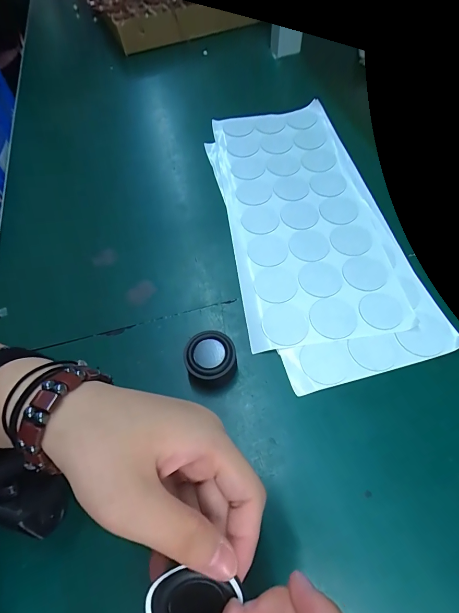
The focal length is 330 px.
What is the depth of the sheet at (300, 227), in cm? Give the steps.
Endpoints: (291, 112), (335, 339)
True size ≈ 23.8 cm
Size in the image = √((335 − 291)² + (339 − 112)²) = 231 px
Distance = focal length × true size ÷ size in the image = 330 × 23.8 ÷ 231 = 34.0 cm
